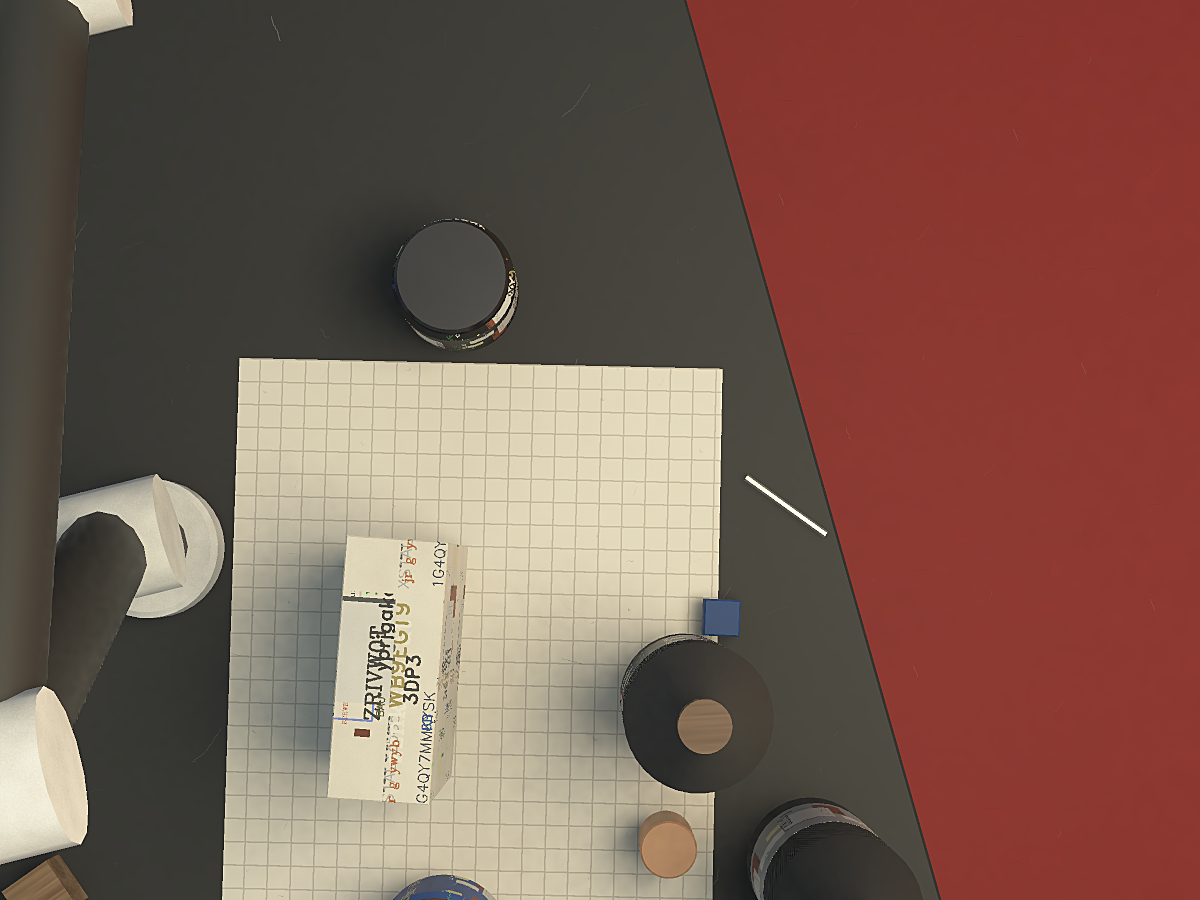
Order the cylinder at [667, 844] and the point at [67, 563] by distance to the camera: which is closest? the point at [67, 563]
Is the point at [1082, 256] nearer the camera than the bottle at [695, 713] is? no
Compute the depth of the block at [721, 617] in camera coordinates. ~152cm
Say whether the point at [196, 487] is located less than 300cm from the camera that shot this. yes
